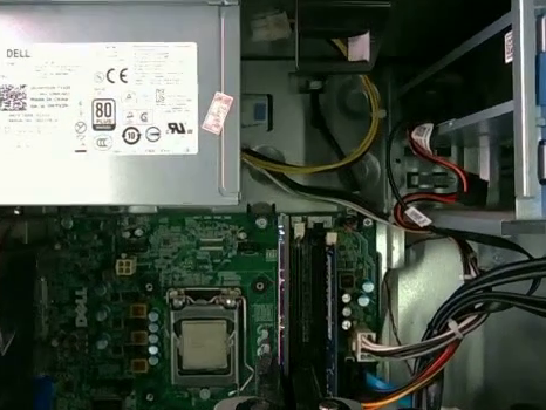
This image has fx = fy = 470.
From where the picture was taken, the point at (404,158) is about 326 millimetres away.
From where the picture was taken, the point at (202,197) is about 174 millimetres away.
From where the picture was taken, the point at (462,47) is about 231 millimetres away.
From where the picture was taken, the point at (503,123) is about 220 millimetres away.
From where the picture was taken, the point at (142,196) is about 173 millimetres away.
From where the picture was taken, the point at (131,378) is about 312 millimetres away.
